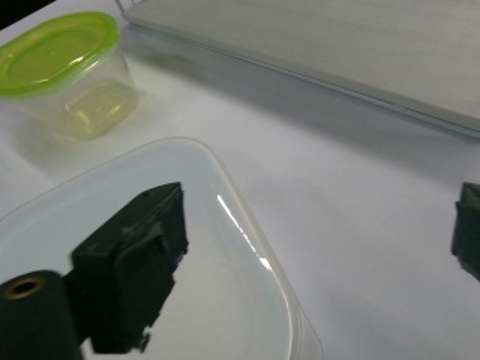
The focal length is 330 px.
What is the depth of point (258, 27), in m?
0.295
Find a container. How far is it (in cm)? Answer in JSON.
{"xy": [57, 71], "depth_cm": 22.1}
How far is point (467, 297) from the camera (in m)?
0.154
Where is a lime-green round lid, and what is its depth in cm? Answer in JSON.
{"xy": [39, 62], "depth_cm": 23.5}
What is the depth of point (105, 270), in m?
0.061
